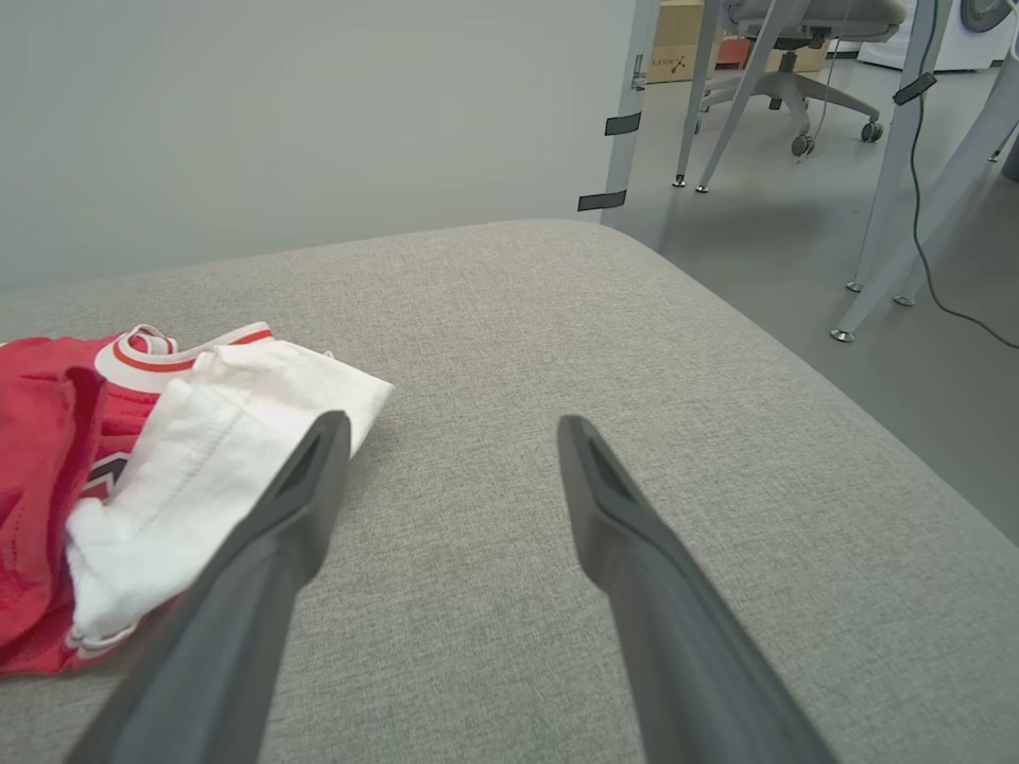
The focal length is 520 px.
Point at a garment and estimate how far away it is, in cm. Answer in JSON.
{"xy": [235, 415], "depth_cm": 18.2}
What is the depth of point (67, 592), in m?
0.17
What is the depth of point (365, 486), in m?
0.23
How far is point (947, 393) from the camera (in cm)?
85.1
